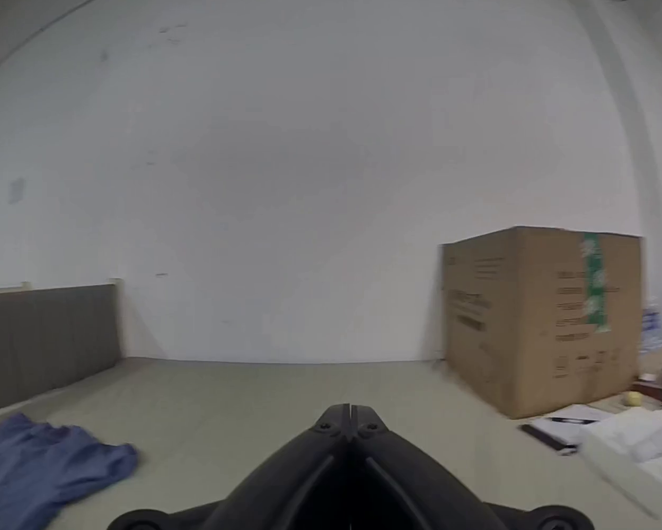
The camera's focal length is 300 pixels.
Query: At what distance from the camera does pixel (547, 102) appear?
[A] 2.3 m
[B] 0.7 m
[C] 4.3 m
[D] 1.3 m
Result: [D] 1.3 m
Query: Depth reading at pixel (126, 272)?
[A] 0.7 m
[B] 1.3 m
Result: [B] 1.3 m
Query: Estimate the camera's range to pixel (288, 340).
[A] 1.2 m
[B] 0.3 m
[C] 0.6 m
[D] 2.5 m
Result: [A] 1.2 m
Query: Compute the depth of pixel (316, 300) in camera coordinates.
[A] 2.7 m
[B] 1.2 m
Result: [B] 1.2 m
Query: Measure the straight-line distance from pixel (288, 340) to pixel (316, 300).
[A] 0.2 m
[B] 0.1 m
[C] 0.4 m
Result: [A] 0.2 m
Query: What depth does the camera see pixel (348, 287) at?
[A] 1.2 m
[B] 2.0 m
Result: [A] 1.2 m
